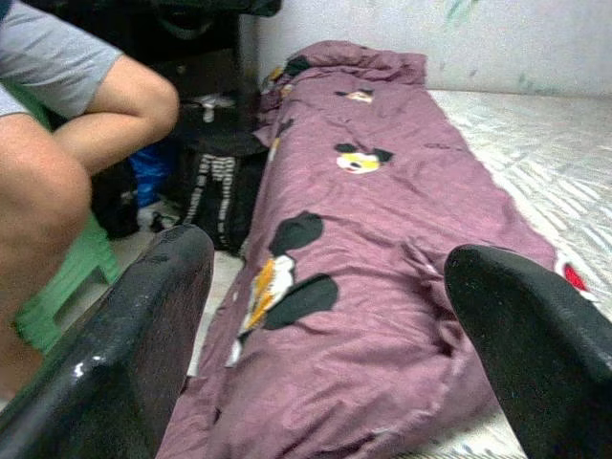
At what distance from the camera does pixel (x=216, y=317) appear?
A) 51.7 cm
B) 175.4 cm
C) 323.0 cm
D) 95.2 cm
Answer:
D
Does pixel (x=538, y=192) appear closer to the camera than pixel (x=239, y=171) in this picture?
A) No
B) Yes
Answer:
B
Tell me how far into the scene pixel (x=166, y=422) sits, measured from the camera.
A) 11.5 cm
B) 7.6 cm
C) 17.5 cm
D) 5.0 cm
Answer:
B
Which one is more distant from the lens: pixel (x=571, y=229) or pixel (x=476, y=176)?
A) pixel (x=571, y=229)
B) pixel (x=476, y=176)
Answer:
B
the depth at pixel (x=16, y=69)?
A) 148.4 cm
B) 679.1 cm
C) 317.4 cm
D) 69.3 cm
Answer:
D
